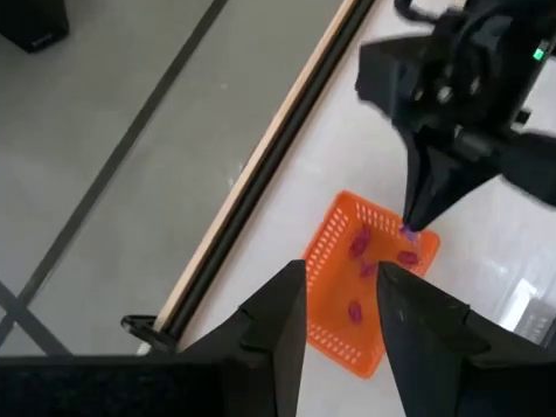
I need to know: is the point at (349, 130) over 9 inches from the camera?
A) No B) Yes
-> B) Yes
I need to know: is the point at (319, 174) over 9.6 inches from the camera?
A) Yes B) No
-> A) Yes
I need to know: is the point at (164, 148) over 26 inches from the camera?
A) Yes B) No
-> A) Yes
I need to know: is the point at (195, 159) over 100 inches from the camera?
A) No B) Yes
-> A) No
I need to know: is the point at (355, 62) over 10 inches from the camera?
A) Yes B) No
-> A) Yes
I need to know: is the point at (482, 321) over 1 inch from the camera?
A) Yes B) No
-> A) Yes
